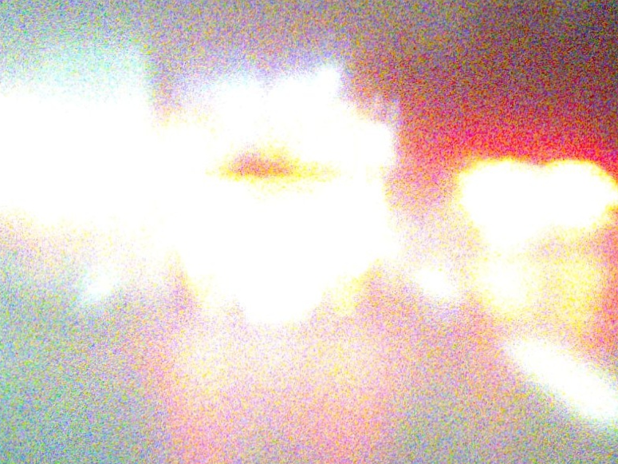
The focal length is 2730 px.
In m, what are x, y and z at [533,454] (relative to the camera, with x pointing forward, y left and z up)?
(13.92, -1.15, -1.12)

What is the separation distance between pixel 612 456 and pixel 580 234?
2415cm

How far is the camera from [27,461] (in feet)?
45.0

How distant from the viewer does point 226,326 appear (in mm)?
21541

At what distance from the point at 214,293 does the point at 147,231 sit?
130 ft

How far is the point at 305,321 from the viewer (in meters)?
21.6

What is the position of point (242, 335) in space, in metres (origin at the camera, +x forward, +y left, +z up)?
(21.50, 0.53, -0.80)

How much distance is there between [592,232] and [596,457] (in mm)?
24255

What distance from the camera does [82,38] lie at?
60936mm

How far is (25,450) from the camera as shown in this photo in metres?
13.9

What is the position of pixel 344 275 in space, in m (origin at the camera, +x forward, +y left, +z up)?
(21.55, -0.28, -0.34)

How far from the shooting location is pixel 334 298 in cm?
2161

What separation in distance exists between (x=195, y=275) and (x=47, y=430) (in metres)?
6.48

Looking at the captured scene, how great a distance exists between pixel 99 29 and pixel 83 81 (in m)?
1.22

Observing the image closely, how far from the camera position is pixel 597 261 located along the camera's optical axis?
37946mm

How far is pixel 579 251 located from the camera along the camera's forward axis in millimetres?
37936

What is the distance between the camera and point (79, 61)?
6088 centimetres

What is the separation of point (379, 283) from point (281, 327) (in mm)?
868
